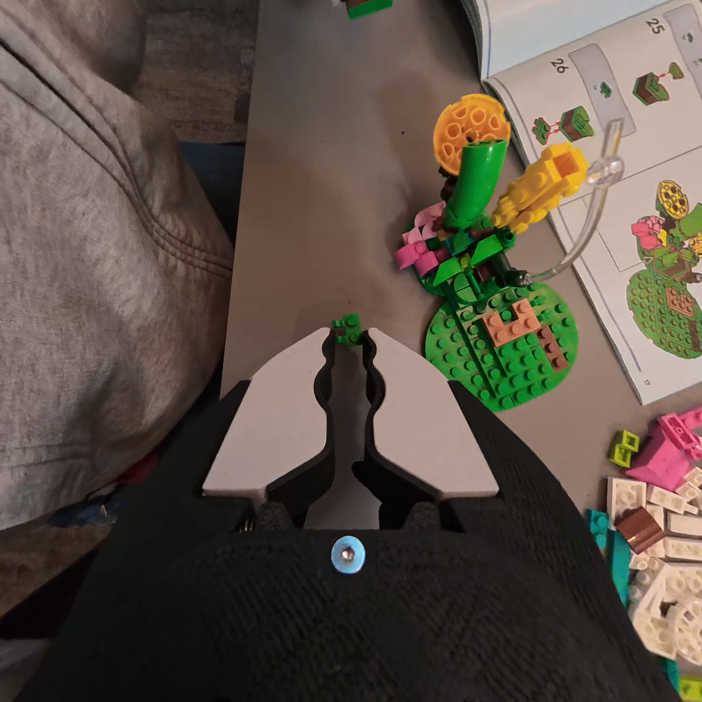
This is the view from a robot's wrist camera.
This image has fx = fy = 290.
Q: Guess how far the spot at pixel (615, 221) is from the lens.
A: 159 millimeters
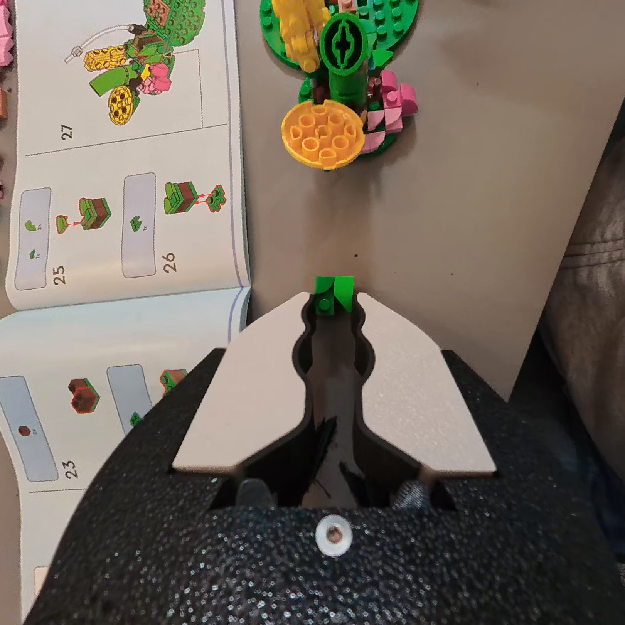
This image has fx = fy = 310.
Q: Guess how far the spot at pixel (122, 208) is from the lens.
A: 167 millimeters
